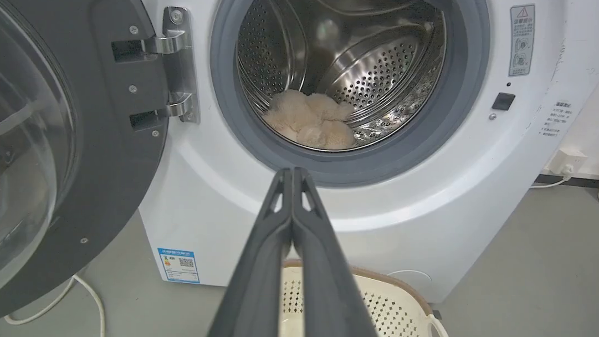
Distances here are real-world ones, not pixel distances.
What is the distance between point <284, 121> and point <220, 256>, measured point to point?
Approx. 285 mm.
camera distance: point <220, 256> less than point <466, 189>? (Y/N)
N.
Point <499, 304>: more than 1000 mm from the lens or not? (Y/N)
N.
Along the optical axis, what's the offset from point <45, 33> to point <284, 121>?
Approx. 314 mm.
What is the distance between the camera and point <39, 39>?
Approx. 209 mm.
